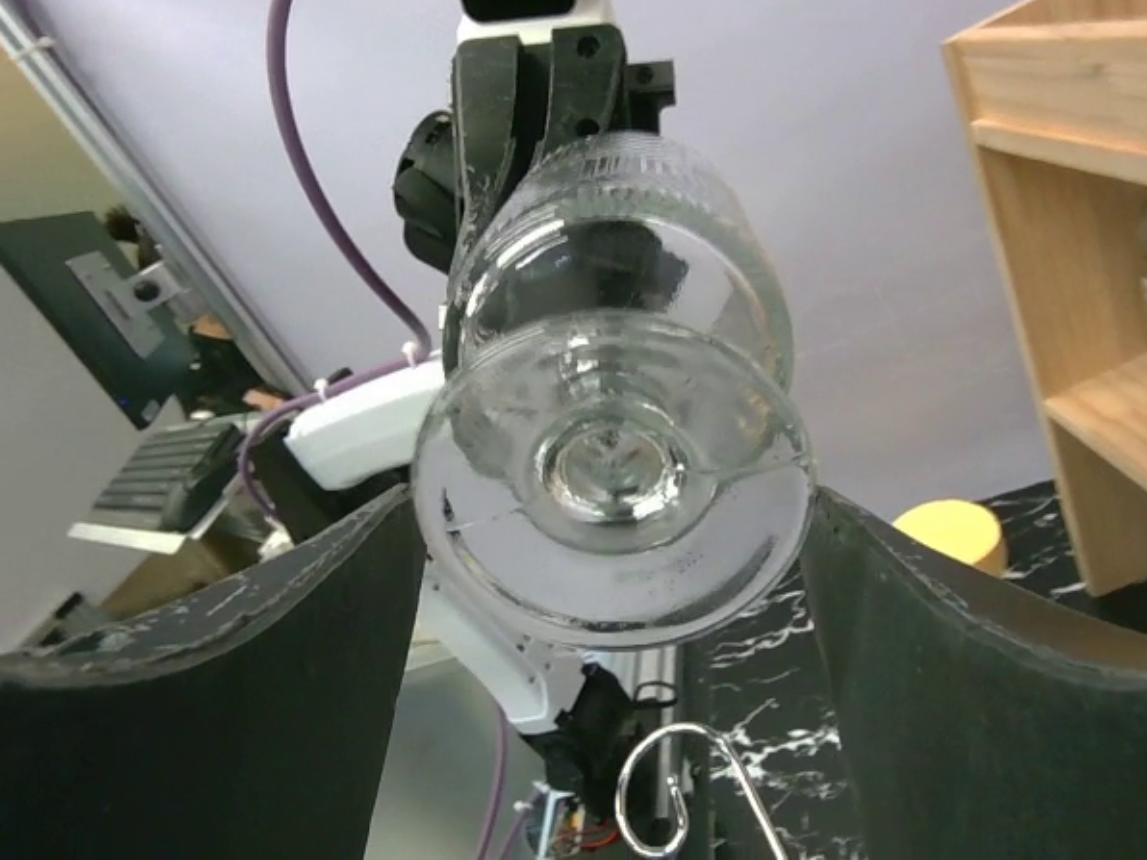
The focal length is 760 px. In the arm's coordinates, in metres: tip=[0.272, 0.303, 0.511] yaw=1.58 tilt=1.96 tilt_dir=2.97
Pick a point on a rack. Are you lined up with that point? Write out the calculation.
Rack: at (1092, 89)
Going straight down, the gripper lands at: (614, 504)
Error right in the image ≈ 0.228 m
Error up in the image ≈ 0.248 m
Image right, in the arm's axes = (cos(yaw), sin(yaw)) = (cos(1.58), sin(1.58)) = (-0.009, 1.000)
Image up, in the arm's axes = (-sin(yaw), cos(yaw)) = (-1.000, -0.009)
Move = error right × image right + error up × image up = 0.228 × (-0.009, 1.000) + 0.248 × (-1.000, -0.009) = (-0.250, 0.226) m
Target = tip + move = (0.272, 0.303) + (-0.250, 0.226) = (0.022, 0.529) m
Length of the move = √((-0.250)² + 0.226²) = 0.337 m
Lined up (within 0.02 m)? 0.337 ≥ 0.02, so no
